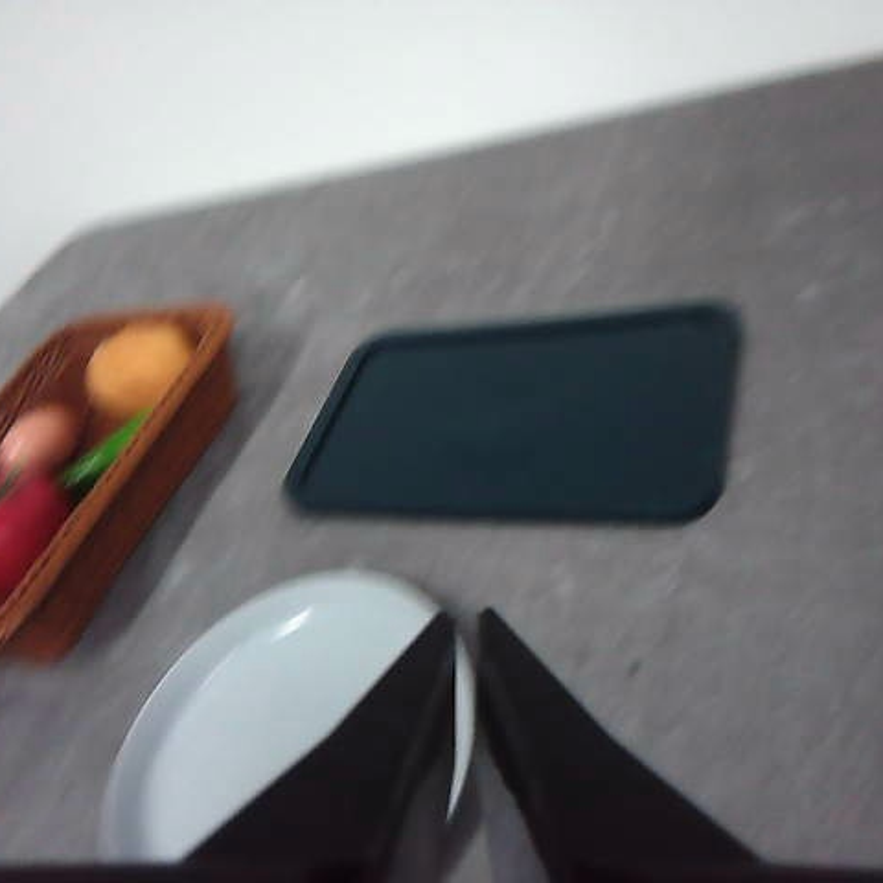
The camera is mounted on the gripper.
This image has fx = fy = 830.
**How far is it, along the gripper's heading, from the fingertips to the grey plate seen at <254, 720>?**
0.229 meters

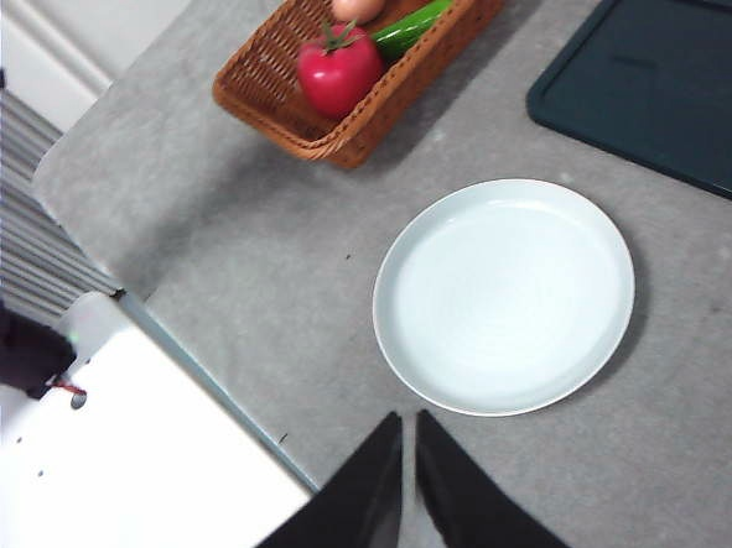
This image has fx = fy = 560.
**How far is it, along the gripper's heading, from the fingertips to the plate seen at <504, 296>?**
0.274 meters

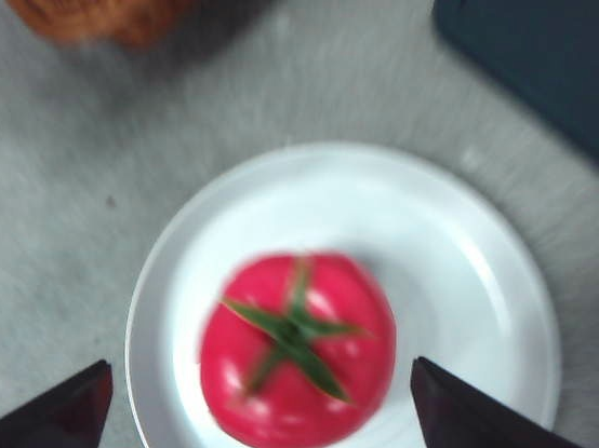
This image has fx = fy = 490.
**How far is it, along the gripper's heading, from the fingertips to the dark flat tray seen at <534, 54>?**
0.142 meters

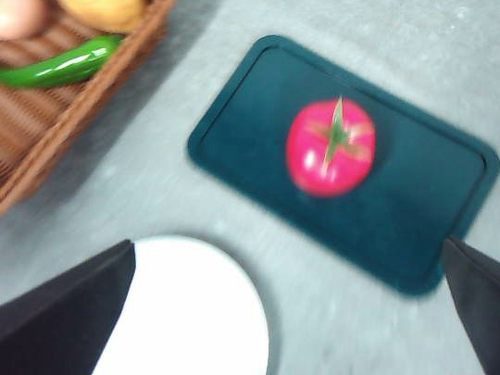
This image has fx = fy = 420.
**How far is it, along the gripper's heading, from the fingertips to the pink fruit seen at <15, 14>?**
0.316 meters

